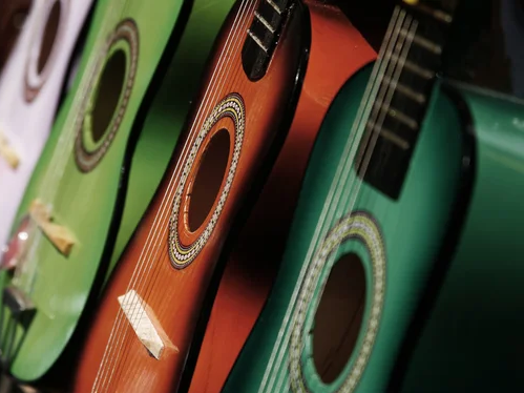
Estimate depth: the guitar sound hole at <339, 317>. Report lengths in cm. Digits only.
47.4
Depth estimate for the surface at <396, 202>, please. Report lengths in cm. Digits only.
43.9
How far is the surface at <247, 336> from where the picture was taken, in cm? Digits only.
51.2
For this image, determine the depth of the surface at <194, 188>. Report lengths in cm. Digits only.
54.8
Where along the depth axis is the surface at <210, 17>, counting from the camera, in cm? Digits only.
61.3
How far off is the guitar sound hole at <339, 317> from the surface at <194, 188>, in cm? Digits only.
11.0
